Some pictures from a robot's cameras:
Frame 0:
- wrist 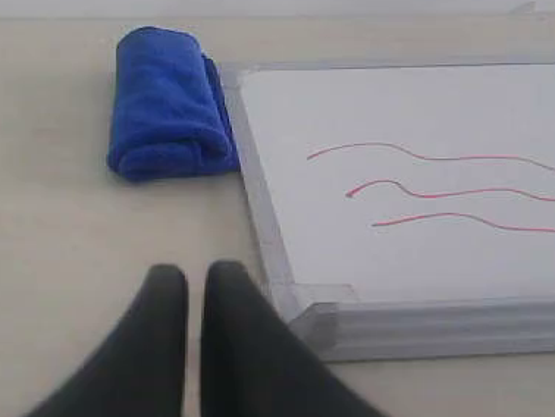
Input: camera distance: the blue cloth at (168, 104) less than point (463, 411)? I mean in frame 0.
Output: Nope
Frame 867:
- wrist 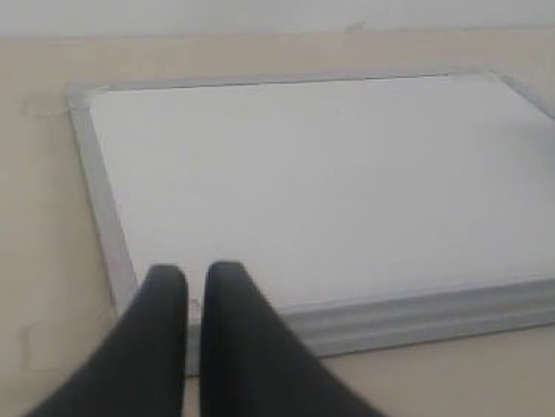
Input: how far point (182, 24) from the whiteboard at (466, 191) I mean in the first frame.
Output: 0.319 m
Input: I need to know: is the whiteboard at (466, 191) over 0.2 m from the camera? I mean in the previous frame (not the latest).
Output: Yep
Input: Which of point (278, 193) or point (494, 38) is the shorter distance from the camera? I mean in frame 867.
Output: Point (278, 193)
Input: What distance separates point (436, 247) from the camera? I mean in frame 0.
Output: 0.421 m
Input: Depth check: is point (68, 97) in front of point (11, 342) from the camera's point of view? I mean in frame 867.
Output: Nope
